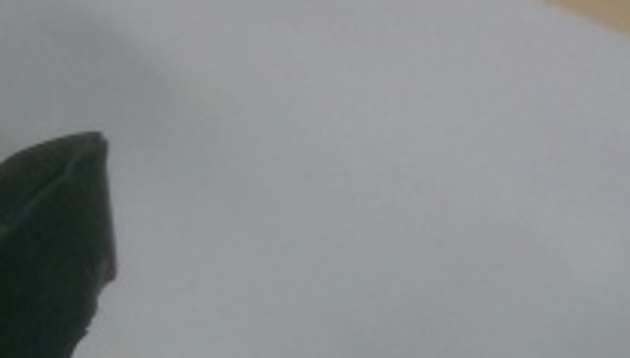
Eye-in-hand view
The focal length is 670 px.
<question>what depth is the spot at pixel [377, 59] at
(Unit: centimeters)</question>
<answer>38.4</answer>
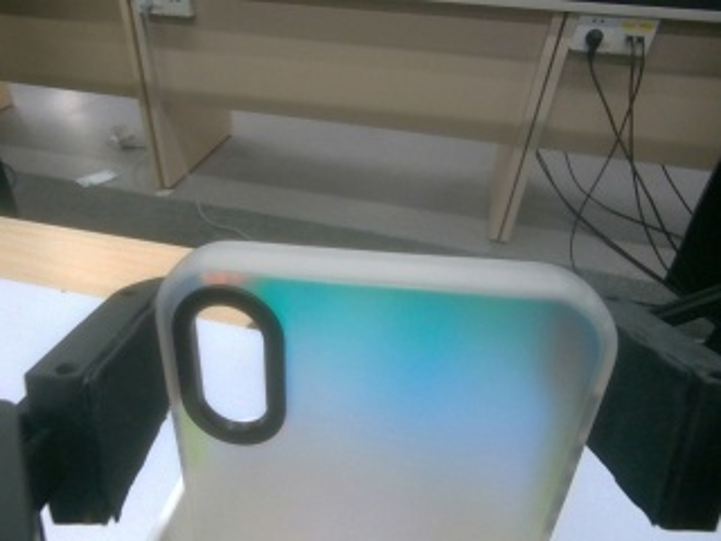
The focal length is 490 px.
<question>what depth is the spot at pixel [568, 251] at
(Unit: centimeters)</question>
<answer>165.2</answer>
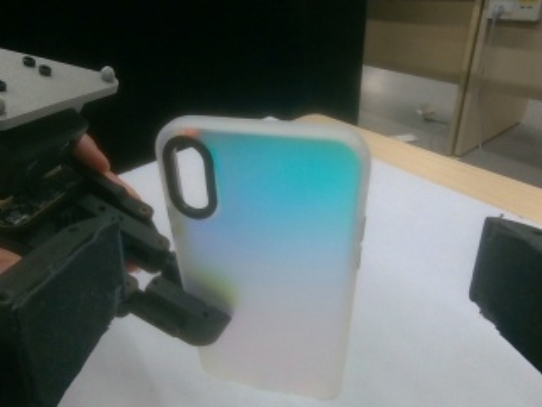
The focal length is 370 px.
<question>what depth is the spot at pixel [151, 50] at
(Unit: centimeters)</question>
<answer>95.6</answer>
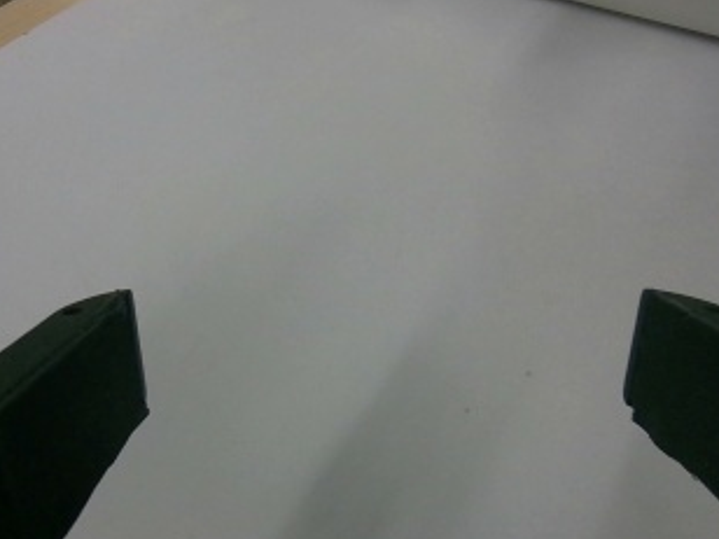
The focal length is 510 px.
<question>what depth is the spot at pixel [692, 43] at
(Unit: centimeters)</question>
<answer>28.3</answer>
